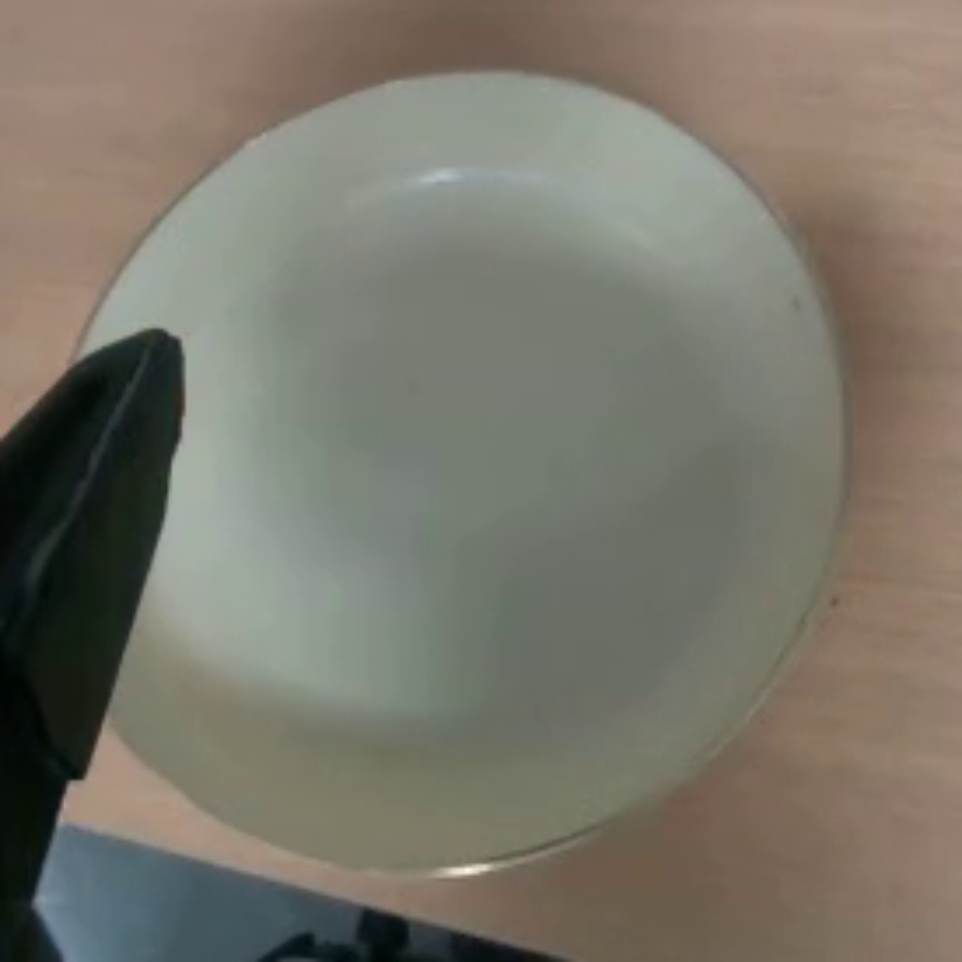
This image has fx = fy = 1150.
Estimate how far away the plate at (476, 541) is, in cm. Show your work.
Actual size ≈ 14.2 cm
Edge pixels: (436, 78), (504, 866)
Size in the image = √((504 − 436)² + (866 − 78)²) = 791 px
Depth = focal length × actual size ÷ size in the image = 1150 × 14.2 ÷ 791 = 20.6 cm
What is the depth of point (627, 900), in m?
0.184
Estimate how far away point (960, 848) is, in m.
0.179
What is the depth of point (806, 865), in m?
0.182
